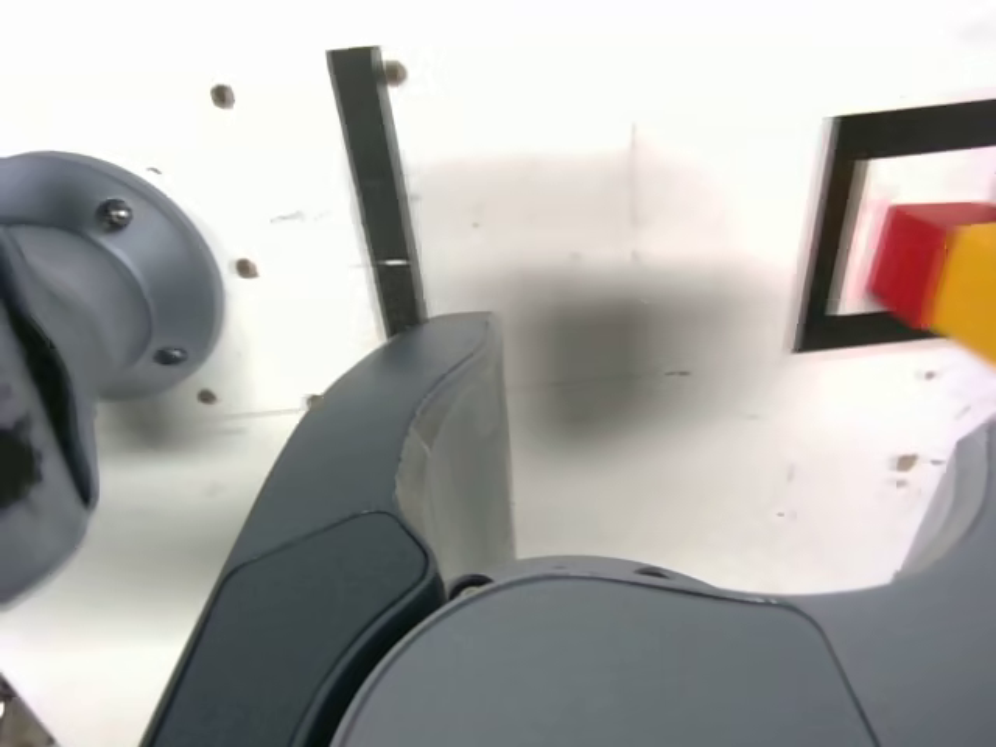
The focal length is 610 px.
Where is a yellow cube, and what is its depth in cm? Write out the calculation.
Location: (962, 315)
Edges: (963, 227), (963, 343)
Apparent size = 343 - 227 = 116 px
Physical size ~ 4.2 cm
Distance from the camera = focal length * physical size / apparent size = 610 * 4.2 / 116 = 22.1 cm
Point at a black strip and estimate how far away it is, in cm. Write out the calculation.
Location: (354, 69)
Edges: (357, 194), (404, 184)
Apparent size = sqrt((404 - 357)**2 + (194 - 184)**2) = 48 px
Physical size ~ 1.9 cm
Distance from the camera = focal length * physical size / apparent size = 610 * 1.9 / 48 = 24.1 cm
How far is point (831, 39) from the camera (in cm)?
22.3
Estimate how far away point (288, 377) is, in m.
0.28
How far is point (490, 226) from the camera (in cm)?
25.2
